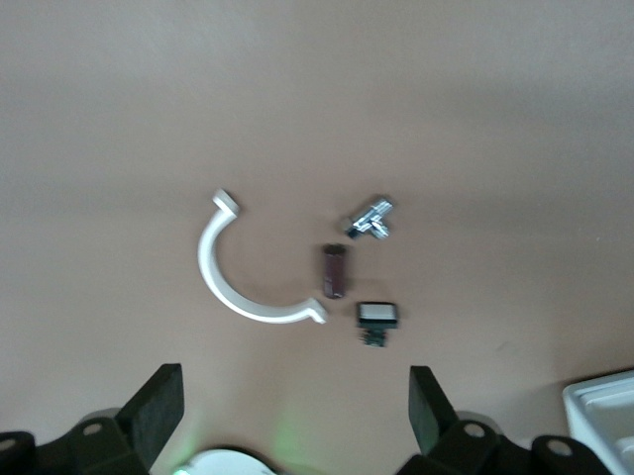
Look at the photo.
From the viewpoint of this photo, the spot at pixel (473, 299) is 479 mm away.
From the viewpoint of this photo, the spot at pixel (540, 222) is 430 mm away.
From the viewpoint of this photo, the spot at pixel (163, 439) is 133 mm away.
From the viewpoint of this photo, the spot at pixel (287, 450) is 628 mm away.
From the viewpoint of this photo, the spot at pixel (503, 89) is 374 mm away.
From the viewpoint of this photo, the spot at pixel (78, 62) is 389 mm away.
